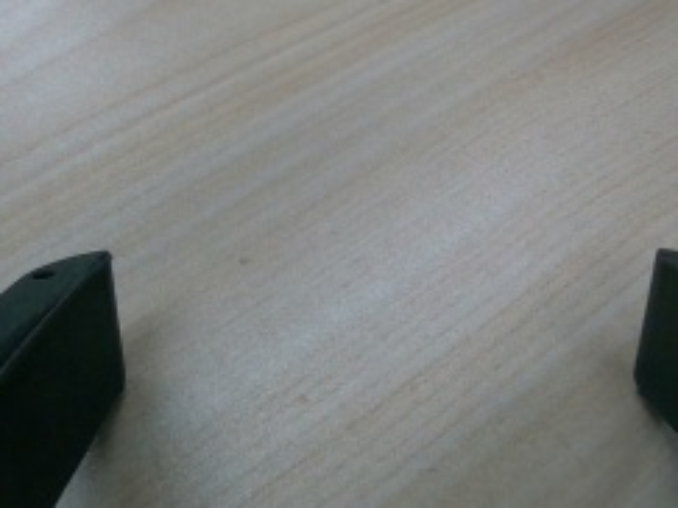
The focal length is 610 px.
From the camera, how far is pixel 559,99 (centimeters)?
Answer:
about 13.1 centimeters
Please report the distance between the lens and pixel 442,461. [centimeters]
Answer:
about 9.7 centimeters
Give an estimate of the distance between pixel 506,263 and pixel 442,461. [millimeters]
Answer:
about 38 millimeters
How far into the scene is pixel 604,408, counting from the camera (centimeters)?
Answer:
about 10.2 centimeters
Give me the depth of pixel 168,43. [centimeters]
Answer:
about 13.5 centimeters
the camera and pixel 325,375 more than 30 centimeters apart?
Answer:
no
